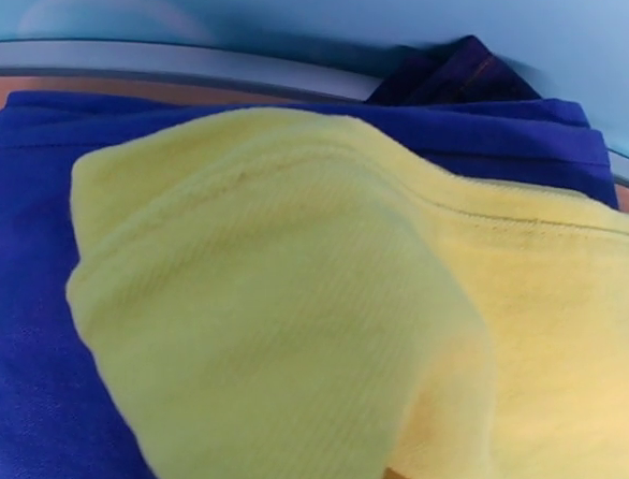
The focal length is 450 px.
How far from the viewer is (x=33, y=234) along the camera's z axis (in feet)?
0.529

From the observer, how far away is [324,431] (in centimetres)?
6.1

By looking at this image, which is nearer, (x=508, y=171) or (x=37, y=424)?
(x=37, y=424)

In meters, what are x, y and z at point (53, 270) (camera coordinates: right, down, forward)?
(-0.106, 0.012, 0.160)

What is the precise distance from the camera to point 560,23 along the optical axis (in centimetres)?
20.8

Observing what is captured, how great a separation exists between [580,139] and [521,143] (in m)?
0.037

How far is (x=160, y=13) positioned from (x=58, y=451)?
0.792 feet

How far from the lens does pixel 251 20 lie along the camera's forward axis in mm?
245

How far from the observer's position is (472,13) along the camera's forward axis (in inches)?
8.62

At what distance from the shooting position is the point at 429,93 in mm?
241

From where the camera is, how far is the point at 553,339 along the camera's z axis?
15.9 centimetres

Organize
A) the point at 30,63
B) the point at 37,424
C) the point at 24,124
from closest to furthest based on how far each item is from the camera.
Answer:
1. the point at 37,424
2. the point at 24,124
3. the point at 30,63

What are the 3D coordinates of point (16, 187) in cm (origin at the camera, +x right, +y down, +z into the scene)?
(-13.1, -2.4, 16.4)

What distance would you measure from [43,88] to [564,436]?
331mm

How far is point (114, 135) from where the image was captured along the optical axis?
169mm

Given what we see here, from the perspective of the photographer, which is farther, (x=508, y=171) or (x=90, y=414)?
(x=508, y=171)

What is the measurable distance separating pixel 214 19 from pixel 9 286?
0.615 feet

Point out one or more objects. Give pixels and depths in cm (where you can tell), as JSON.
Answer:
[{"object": "yellow trousers", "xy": [401, 332]}, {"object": "navy garments", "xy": [37, 352], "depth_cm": 15.2}]
